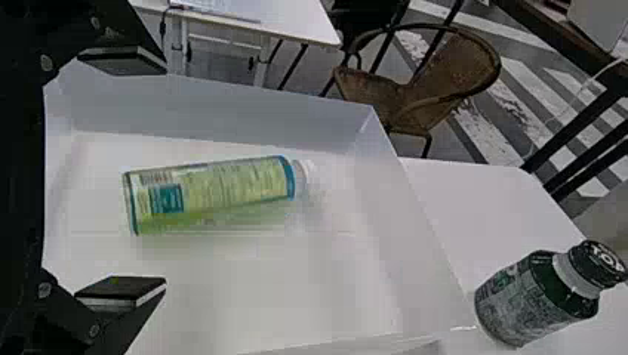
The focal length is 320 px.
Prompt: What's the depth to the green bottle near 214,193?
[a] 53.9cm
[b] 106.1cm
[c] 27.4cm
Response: c

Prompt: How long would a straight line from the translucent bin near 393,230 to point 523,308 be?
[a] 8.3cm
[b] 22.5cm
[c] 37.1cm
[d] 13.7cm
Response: d

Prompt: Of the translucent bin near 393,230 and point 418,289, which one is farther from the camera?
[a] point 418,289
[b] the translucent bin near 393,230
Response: b

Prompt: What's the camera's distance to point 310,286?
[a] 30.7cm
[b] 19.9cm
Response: a

